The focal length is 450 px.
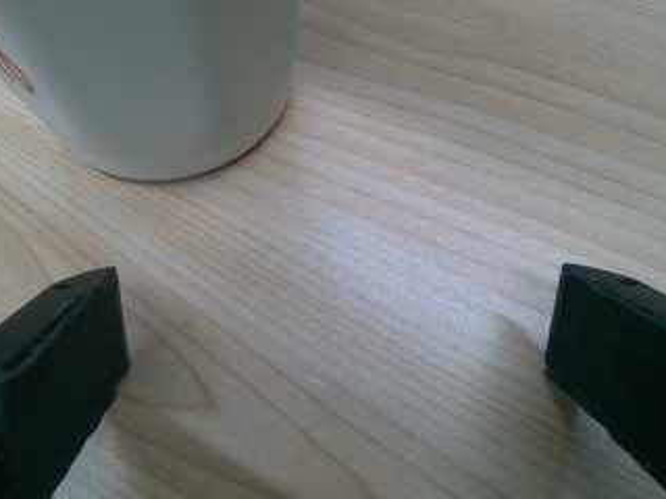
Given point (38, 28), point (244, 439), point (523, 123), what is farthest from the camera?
point (523, 123)

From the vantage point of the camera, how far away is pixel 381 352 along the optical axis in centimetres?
10.4

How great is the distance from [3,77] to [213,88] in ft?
0.156

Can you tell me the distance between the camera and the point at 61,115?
0.096 m

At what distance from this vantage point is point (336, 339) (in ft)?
0.344

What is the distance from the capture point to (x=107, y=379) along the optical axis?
7.4cm

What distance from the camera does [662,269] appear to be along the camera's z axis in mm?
120

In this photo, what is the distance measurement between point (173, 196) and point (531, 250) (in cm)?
9.4

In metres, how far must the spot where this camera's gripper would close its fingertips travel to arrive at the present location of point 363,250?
0.011

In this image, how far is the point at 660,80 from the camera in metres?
0.151

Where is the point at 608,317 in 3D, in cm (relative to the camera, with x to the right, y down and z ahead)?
(4.4, 1.1, 7.6)

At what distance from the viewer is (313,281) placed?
0.363 ft

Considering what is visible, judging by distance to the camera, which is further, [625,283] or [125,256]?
[125,256]

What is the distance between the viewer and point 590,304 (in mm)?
80

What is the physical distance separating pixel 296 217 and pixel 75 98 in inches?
2.25

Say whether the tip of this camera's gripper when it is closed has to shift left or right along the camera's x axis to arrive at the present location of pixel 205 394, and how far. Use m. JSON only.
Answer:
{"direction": "left", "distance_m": 0.027}

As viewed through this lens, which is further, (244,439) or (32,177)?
(32,177)

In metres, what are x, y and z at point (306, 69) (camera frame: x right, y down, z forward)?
(-0.008, -0.057, 0.143)

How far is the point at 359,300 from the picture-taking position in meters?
0.110

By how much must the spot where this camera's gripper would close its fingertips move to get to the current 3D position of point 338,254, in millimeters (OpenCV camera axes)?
(2, -5, 2)

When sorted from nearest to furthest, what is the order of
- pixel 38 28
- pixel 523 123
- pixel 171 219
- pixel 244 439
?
pixel 38 28, pixel 244 439, pixel 171 219, pixel 523 123

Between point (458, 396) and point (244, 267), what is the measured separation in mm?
57

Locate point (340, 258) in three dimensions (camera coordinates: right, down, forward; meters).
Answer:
(0.002, 0.002, 0.114)

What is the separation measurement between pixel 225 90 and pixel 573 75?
0.373ft

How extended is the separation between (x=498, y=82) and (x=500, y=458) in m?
0.109

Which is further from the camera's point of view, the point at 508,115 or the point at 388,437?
the point at 508,115

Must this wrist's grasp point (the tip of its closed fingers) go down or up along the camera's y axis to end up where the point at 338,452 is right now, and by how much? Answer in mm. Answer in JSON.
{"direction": "down", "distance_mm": 36}
